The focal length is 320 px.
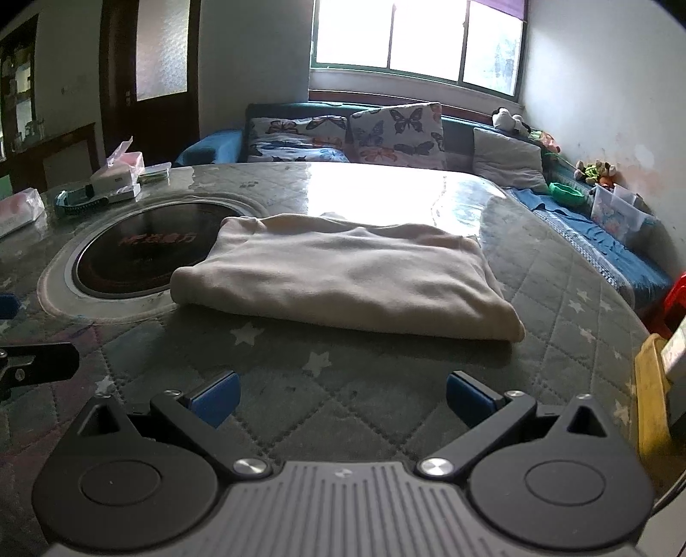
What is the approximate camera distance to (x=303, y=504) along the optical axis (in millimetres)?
45

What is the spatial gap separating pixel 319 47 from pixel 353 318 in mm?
2963

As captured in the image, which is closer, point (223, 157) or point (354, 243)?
point (354, 243)

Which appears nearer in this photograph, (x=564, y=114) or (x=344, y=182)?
(x=344, y=182)

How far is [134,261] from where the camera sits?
30.0 centimetres

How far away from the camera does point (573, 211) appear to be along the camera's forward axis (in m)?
1.61

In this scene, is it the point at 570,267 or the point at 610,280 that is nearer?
the point at 570,267

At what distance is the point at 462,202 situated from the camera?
19.37 inches

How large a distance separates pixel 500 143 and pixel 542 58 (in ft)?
4.64

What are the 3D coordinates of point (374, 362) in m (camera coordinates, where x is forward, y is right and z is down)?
(0.212, 0.021, 0.045)

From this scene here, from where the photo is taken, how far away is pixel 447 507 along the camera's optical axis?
43mm

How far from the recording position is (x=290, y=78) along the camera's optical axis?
1771mm

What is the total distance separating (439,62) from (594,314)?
3080 mm

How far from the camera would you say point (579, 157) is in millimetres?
1823

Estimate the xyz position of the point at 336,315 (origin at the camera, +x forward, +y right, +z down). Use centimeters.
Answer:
(22.6, -0.5, 1.3)

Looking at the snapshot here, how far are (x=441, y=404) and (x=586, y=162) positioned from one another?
264.6 cm

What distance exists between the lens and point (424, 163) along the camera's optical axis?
6.187ft

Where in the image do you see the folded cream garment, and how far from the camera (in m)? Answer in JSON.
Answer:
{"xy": [343, 279], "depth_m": 0.246}

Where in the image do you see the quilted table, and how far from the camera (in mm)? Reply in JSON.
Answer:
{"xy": [386, 386], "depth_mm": 196}
